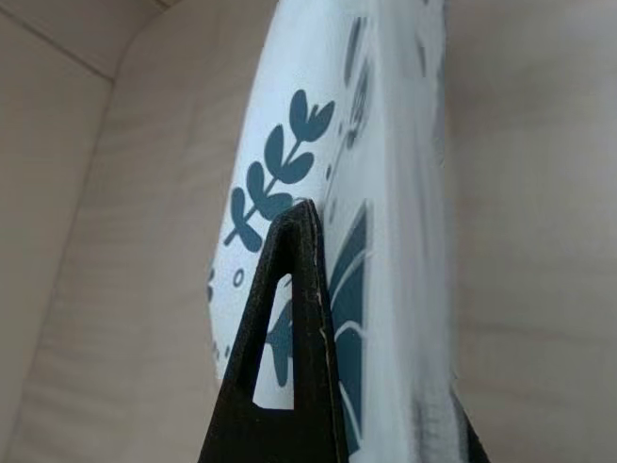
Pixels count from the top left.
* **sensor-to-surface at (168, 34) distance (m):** 0.386
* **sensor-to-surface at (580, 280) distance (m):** 0.169
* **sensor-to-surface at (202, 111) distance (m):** 0.325
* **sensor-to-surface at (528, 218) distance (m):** 0.185
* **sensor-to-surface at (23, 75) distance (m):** 0.372
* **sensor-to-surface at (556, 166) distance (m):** 0.187
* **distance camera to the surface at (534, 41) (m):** 0.209
